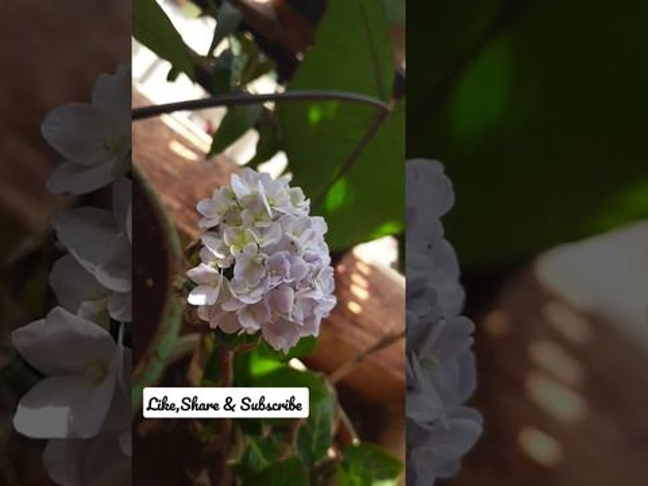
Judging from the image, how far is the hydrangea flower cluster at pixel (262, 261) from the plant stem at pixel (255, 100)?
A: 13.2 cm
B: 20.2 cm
A: 13.2 cm
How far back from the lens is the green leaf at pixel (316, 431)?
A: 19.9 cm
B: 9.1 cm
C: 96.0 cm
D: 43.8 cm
C: 96.0 cm
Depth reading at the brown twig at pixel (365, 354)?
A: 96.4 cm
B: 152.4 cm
A: 96.4 cm
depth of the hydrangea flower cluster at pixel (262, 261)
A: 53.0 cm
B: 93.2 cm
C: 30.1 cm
B: 93.2 cm
